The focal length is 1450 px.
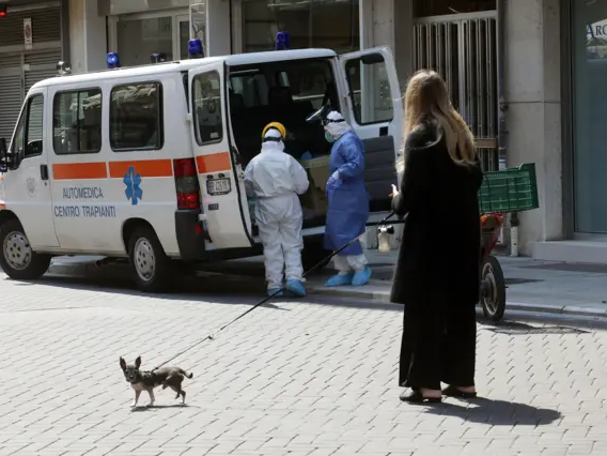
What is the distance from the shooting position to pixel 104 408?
8.38 metres

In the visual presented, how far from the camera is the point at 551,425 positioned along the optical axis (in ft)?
24.7

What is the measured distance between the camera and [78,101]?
15638 millimetres

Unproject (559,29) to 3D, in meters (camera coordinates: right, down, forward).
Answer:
(2.99, -2.32, 16.89)

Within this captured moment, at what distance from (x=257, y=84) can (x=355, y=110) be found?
1.18 meters

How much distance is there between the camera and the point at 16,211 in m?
16.5

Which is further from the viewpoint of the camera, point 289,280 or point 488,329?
point 289,280

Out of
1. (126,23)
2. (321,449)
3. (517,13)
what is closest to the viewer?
(321,449)

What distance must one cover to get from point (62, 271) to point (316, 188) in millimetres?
4038

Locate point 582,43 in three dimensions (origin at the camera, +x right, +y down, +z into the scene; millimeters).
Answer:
(3268, -2156, 16890)

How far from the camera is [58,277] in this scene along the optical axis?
56.2ft

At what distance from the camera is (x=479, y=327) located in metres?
11.5

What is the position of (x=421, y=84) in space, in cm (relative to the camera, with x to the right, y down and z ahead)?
(68, -83, 836)

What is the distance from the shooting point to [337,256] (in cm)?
1475

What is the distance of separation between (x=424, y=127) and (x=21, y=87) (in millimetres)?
18137

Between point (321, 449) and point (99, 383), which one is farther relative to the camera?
point (99, 383)

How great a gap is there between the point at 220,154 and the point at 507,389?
228 inches

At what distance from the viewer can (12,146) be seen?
16.6 metres

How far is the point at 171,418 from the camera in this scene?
8.01m

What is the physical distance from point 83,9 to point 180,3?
2152mm

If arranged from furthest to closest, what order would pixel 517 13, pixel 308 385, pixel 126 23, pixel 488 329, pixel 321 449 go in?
pixel 126 23 > pixel 517 13 > pixel 488 329 > pixel 308 385 > pixel 321 449

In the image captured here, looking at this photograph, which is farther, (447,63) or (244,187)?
(447,63)

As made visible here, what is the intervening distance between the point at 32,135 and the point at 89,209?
1.39m
